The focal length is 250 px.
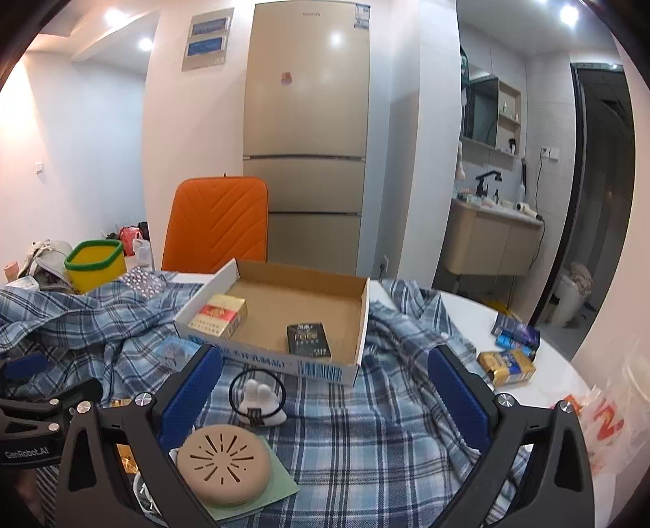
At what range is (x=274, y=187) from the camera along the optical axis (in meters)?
0.982

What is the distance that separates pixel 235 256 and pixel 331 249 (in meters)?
0.556

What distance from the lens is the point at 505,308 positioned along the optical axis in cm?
166.7

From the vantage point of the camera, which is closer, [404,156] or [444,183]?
[444,183]

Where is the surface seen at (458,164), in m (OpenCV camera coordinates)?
(0.683, -0.559, 1.052)

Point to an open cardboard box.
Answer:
[358,325]

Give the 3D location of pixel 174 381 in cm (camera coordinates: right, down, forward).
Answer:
(-5.4, 3.9, 7.2)

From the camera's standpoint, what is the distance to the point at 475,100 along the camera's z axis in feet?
3.806

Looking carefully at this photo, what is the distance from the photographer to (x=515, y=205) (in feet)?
4.654

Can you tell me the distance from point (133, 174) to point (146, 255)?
4.441ft

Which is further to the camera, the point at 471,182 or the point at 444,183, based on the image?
the point at 471,182

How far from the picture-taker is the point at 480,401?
0.062m

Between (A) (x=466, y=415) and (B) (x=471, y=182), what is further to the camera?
(B) (x=471, y=182)

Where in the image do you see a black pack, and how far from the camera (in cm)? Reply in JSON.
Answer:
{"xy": [309, 340], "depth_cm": 29.3}

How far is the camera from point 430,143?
987 millimetres

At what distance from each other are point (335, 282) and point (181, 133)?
1560mm

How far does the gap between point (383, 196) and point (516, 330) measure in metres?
1.332

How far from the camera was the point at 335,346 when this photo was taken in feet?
1.037

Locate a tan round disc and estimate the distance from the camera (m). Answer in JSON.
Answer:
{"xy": [224, 469], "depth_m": 0.140}

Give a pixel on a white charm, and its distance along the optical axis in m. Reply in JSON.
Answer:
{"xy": [258, 400], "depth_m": 0.204}

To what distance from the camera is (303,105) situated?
83.4cm
